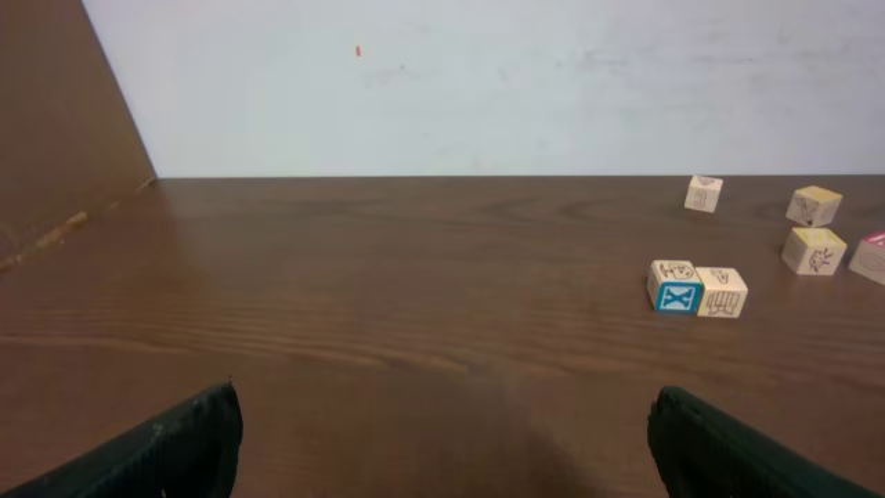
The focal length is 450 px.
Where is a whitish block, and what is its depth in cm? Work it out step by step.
Pixel: (705, 187)
Edges: (699, 210), (707, 177)
Span in the image = √((707 − 699)² + (210 − 177)²) = 34 px
Actual span ≈ 3.5 cm
Distance = focal length × actual span ÷ span in the image = 450 × 3.5 ÷ 34 = 46.3 cm
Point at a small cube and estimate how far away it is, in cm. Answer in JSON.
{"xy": [812, 208], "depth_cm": 44.2}
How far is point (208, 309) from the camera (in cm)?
39.9
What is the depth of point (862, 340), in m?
0.319
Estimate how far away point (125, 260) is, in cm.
48.1
